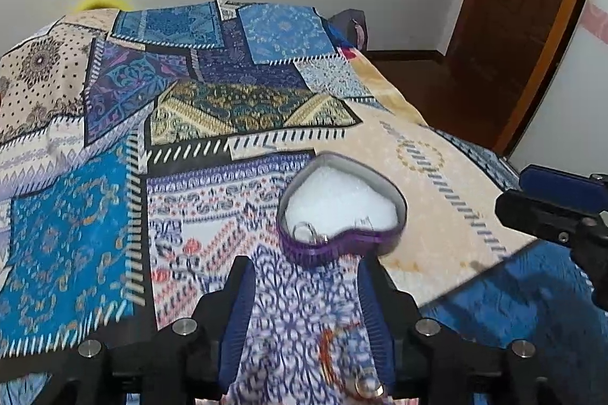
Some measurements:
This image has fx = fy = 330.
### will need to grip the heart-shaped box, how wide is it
approximately 4.0 inches

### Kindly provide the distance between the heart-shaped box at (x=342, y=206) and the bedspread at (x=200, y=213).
approximately 4.7 inches

